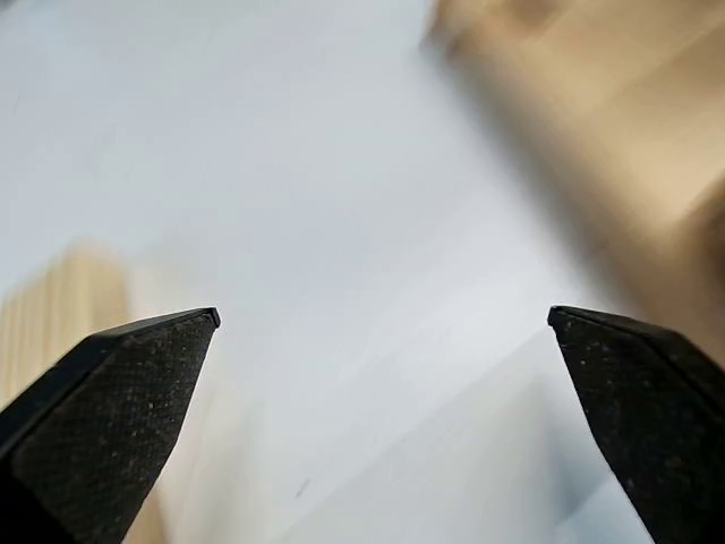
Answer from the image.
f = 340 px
Q1. From where this photo was taken, how far away is point <297, 397> in inches? Roughly is fine.
A1. Around 5 inches

Q2. What's the depth to point <280, 389> in inches? Roughly is fine.
A2. Around 5 inches

Q3. quick check: point <67, 315> or point <136, 452> closer to cam?
A3. Point <136, 452>

Q4. Out of point <443, 341> and point <350, 523>, which one is the farther away?
A4. Point <443, 341>

Q5. Point <673, 339> is less than 6 inches from camera, true?
A5. Yes

Q6. Measure point <280, 389> to point <67, 315>, straight line. In inches, please. Roughly is fine.
A6. Around 4 inches

